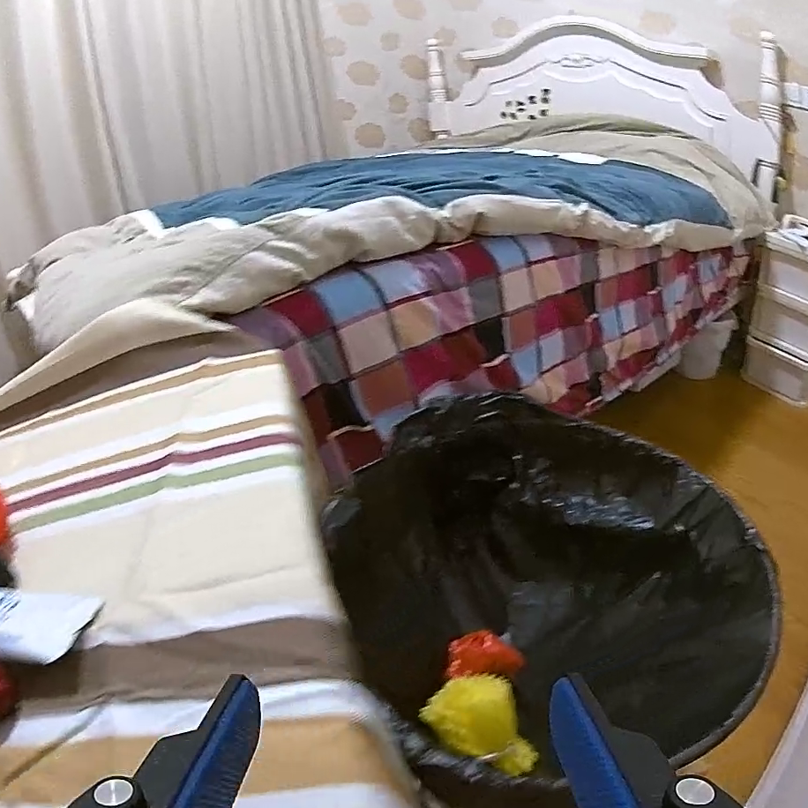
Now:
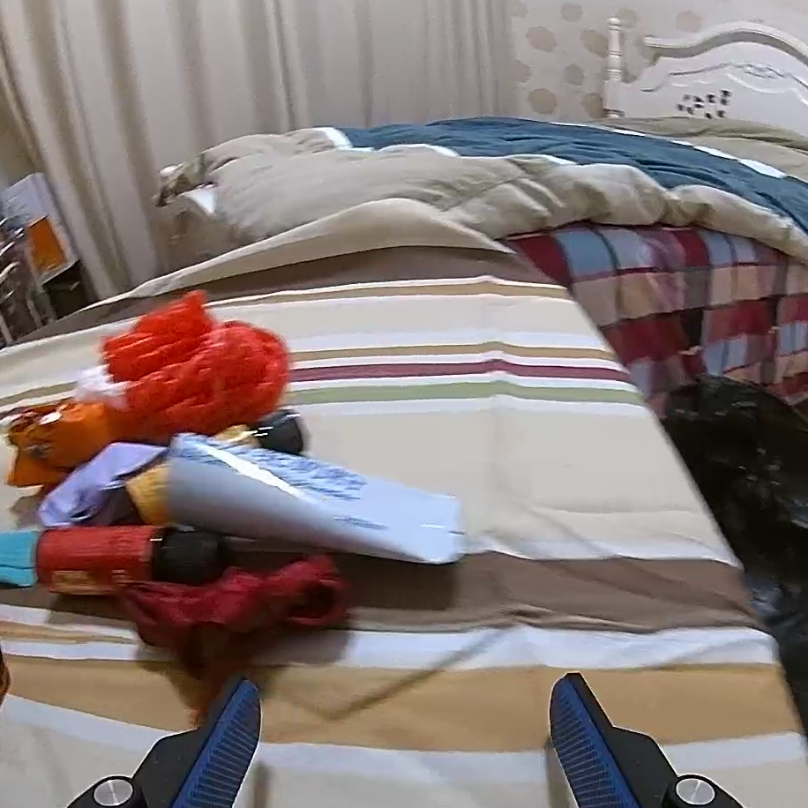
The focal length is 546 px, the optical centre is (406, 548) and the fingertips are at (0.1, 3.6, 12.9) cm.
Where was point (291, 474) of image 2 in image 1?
out of view
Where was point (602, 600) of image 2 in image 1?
[182, 672]
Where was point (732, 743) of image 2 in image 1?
[277, 796]
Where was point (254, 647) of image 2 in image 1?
out of view
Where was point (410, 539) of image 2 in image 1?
[39, 644]
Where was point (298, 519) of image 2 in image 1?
out of view
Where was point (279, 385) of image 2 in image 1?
out of view
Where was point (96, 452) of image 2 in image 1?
out of view
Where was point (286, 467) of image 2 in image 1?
out of view
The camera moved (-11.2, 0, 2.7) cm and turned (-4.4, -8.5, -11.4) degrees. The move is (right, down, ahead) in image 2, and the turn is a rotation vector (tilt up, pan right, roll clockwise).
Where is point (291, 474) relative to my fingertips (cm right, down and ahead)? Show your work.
In image 1: out of view, so can't triangulate
Depth ≈ 16.0 cm
Right of the camera = (x - centre x) × depth / focal length = (291 - 406) × 16.0 / 546 = -3.4 cm
Down from the camera = (y - centre y) × depth / focal length = (474 - 548) × 16.0 / 546 = -2.2 cm
Offset = (right, down, depth) - fingertips = (-3.4, -2.2, 16.0) - (0.1, 3.6, 12.9) = (-3.5, -5.8, 3.1) cm
If I closed now, would that point be between the fingertips? no
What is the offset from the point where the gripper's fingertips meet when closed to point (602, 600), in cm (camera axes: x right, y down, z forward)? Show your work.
In image 1: (182, 672)
Lens distortion: too large to triangulate
Depth ≈ 15.1 cm
Right of the camera ≈ 5.7 cm
Down from the camera ≈ 1.5 cm
Offset = (right, down, depth) - fingertips = (5.7, 1.5, 15.1) - (0.1, 3.6, 12.9) = (5.6, -2.1, 2.2) cm
If I closed now, would that point be between the fingertips? no
